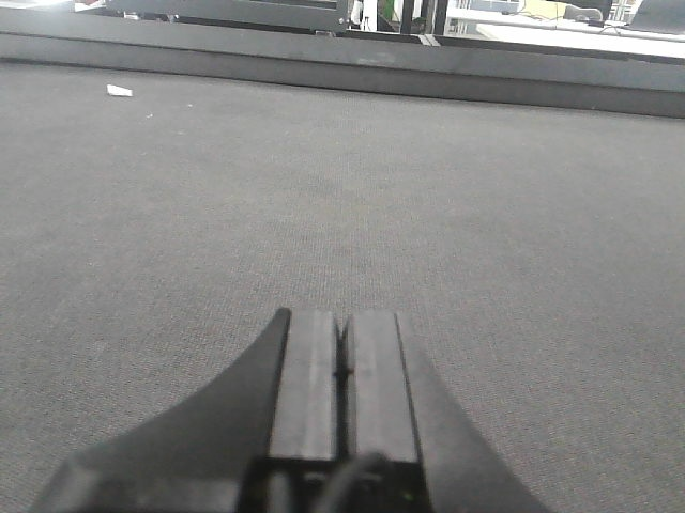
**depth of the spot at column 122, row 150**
55.9 cm

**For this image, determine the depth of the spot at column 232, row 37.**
84.6 cm

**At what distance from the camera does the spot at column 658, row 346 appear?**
33.1 cm

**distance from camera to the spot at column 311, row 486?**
7.1 cm

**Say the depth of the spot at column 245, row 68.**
85.3 cm

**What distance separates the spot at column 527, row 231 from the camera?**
46.8 cm

